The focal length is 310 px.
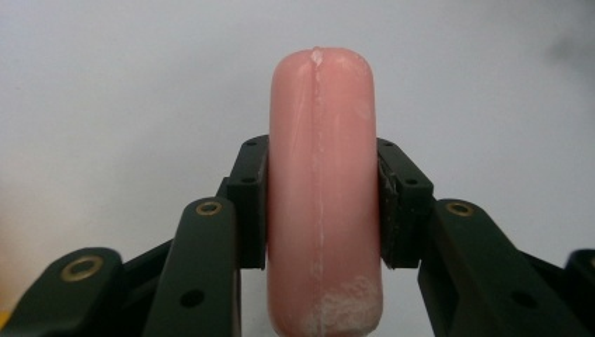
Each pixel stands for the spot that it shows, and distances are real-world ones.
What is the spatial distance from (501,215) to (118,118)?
264 mm

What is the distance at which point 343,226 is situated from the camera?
0.234ft

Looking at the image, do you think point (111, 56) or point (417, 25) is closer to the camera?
point (111, 56)

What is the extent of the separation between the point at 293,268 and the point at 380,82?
19.1 cm

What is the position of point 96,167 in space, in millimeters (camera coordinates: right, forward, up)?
(-126, 189, 1)

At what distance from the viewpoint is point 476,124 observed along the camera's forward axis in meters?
0.23

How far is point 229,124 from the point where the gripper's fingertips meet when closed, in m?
0.12

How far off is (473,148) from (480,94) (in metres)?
0.05

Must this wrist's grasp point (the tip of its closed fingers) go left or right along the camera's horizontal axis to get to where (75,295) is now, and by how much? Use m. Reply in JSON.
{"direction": "left", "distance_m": 0.042}

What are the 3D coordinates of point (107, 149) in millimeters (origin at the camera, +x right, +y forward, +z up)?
(-122, 194, 12)

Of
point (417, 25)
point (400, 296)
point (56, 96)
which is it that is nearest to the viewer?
point (400, 296)

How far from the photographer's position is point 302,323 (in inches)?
2.65

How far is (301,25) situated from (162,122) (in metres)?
0.13

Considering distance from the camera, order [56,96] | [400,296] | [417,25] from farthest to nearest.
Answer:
[417,25]
[56,96]
[400,296]

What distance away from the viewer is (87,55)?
0.703ft

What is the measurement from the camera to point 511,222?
20.2 cm

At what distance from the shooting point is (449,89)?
232 mm

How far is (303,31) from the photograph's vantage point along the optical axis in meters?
0.24

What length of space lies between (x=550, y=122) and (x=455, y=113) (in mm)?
77

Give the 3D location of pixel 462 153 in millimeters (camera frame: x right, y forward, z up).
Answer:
(117, 216, 11)

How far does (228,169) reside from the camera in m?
0.20

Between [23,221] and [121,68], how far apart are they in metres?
0.11

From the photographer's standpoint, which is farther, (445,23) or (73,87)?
(445,23)

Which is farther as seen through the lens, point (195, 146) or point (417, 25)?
point (417, 25)

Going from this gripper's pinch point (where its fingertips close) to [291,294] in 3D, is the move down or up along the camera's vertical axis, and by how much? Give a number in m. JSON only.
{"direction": "down", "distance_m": 0.034}

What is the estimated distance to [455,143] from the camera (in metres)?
0.22

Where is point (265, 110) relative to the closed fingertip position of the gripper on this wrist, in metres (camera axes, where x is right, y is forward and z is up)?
(-0.027, 0.105, 0.036)
